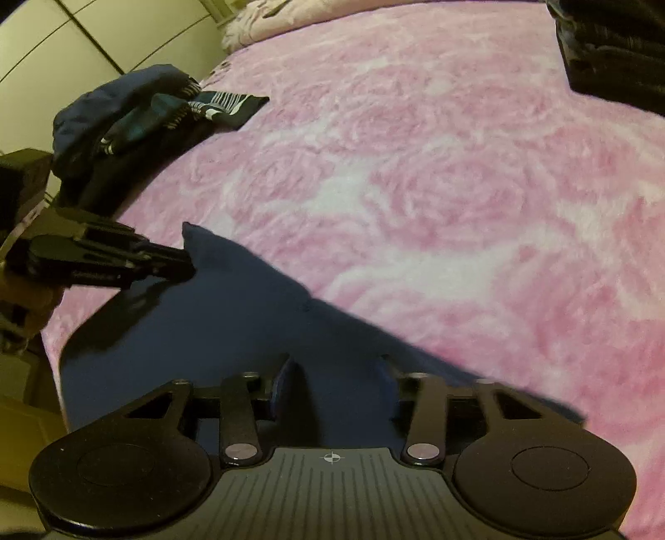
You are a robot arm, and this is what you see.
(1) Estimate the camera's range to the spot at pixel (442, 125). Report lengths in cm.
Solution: 25.6 centimetres
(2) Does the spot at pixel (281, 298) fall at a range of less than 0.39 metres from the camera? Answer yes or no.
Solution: yes
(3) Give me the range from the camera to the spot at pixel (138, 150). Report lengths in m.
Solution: 0.452 metres
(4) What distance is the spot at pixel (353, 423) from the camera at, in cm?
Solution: 13.3 centimetres
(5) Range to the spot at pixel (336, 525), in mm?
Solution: 39 millimetres
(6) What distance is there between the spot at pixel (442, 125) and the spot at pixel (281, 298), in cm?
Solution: 22.3 centimetres
